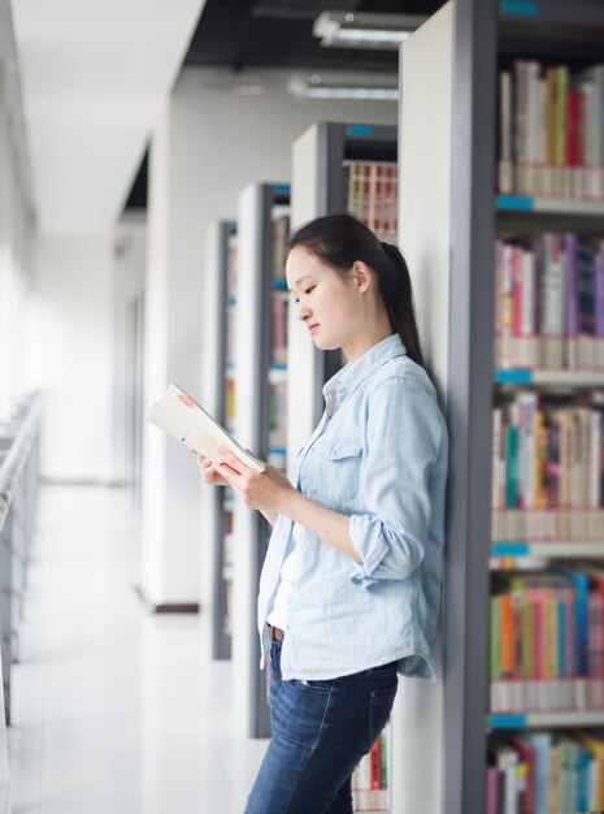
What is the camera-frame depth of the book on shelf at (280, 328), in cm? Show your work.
Edge pixels: (279, 290), (279, 365)
True span across the line of sight ≈ 32.0 cm
Span in pixels = 365 − 290 = 75 px
Focal length ≈ 1120 px
Distance = focal length × true span ÷ span in pixels = 1120 × 32.0 ÷ 75 = 477.9 cm
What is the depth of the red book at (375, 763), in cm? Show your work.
Edge pixels: (377, 737), (379, 790)
True span across the line of sight ≈ 15.2 cm
Span in pixels = √((379 − 377)² + (790 − 737)²) = 53 px
Distance = focal length × true span ÷ span in pixels = 1120 × 15.2 ÷ 53 = 321.2 cm
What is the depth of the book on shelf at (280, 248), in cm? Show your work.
Edge pixels: (281, 215), (280, 281)
True span across the line of sight ≈ 26.9 cm
Span in pixels = √((281 − 280)² + (281 − 215)²) = 66 px
Distance = focal length × true span ÷ span in pixels = 1120 × 26.9 ÷ 66 = 456.5 cm
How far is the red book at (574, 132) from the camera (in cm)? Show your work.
Edge pixels: (573, 89), (573, 167)
True span across the line of sight ≈ 14.3 cm
Span in pixels = 167 − 89 = 78 px
Distance = focal length × true span ÷ span in pixels = 1120 × 14.3 ÷ 78 = 205.3 cm
